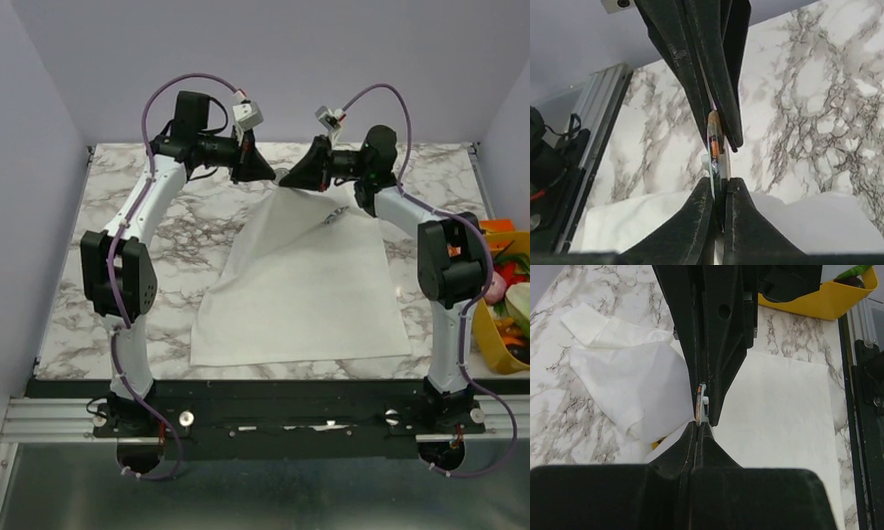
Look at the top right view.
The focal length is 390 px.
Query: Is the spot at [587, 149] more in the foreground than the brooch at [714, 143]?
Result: Nope.
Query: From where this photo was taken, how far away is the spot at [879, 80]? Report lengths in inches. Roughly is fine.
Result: Around 18 in.
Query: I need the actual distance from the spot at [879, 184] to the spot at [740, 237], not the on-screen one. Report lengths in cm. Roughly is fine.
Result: Best guess: 33 cm.
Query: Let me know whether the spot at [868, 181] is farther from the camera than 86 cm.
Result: Nope.
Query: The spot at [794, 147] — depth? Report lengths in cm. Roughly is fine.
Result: Looks like 46 cm.
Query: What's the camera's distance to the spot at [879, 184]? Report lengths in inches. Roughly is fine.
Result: Maybe 15 in.
